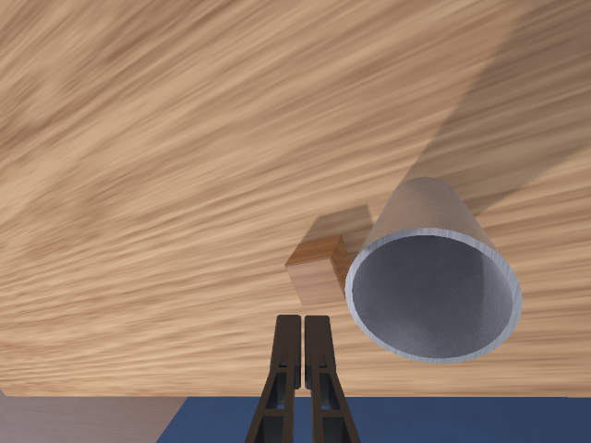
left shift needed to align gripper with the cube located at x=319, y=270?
No.
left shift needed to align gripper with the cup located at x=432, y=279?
No.
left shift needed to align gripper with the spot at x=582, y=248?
No.
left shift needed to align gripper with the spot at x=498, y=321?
No.
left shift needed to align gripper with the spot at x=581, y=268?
No.
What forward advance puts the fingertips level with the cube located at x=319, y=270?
Something like 9.6 cm.
